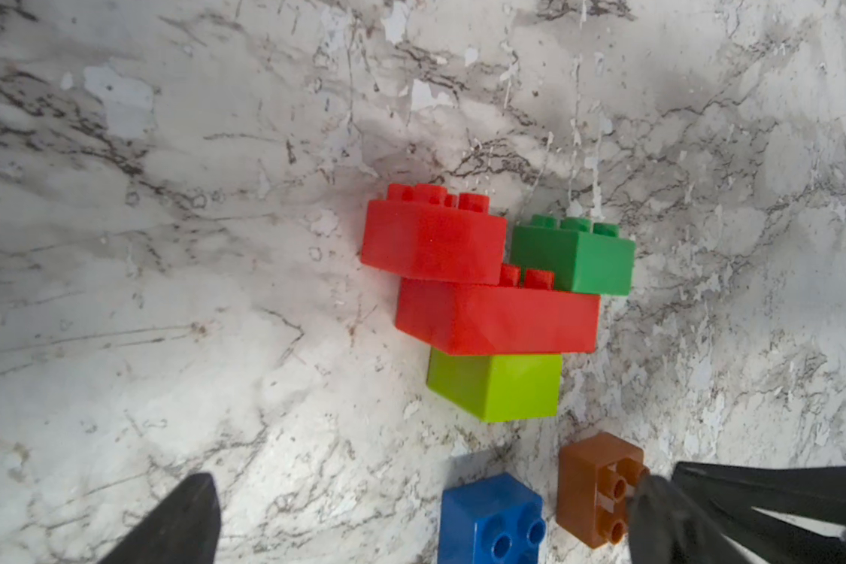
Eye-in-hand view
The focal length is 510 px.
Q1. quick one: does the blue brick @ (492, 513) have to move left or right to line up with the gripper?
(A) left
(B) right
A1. A

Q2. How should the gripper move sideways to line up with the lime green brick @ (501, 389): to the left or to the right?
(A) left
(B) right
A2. B

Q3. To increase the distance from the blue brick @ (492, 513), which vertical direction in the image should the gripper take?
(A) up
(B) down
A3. A

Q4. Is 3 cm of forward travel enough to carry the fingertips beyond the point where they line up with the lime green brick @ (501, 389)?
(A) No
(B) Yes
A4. A

